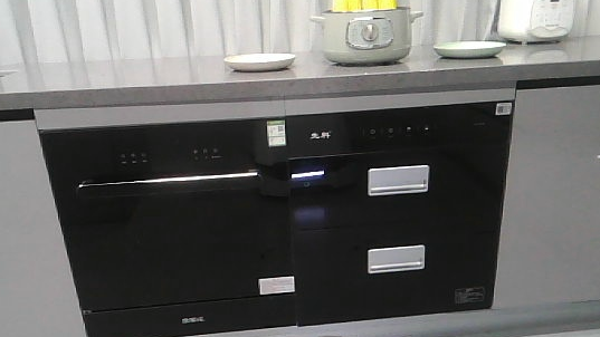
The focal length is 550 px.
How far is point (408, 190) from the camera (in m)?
1.491
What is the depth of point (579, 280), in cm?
167.4
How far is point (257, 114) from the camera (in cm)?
136.0
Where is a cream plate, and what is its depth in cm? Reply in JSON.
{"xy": [258, 60], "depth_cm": 157.6}
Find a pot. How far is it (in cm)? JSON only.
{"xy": [362, 37], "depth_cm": 140.9}
